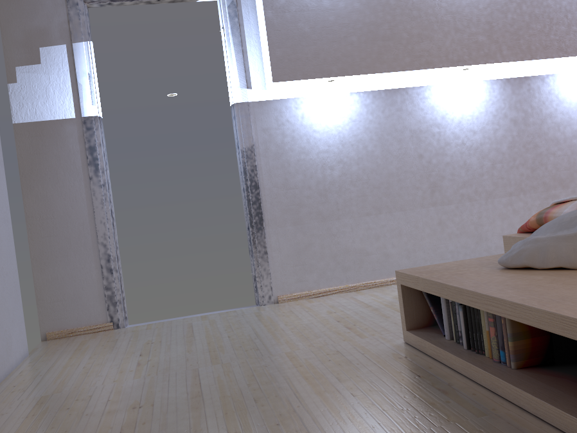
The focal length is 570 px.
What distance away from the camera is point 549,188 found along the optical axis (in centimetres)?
406

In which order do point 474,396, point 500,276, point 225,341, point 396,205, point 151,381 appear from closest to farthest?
1. point 474,396
2. point 500,276
3. point 151,381
4. point 225,341
5. point 396,205

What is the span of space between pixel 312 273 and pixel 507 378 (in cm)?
210

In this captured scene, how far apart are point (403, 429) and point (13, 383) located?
184cm

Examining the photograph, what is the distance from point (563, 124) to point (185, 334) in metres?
3.01

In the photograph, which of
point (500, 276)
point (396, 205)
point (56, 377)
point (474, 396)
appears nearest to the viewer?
point (474, 396)

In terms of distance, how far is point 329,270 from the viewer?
12.3 feet

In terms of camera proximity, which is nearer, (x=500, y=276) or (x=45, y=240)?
(x=500, y=276)

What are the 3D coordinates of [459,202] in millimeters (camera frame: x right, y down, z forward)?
(1174, -95, 3925)

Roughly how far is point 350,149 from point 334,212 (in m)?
0.44

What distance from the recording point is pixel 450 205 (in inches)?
154

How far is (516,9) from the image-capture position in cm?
376

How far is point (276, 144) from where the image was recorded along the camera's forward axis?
145 inches

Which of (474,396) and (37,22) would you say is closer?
(474,396)

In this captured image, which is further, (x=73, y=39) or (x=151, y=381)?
(x=73, y=39)

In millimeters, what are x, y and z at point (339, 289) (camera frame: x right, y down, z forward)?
(335, 478, 3746)

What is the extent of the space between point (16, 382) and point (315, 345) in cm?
135

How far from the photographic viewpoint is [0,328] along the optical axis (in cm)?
268

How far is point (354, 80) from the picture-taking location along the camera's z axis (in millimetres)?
3707

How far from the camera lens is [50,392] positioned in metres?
2.33

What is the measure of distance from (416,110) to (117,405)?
8.91 ft

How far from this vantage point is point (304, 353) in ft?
8.03

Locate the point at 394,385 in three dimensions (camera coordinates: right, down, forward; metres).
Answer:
(0.35, 0.56, 1.92)
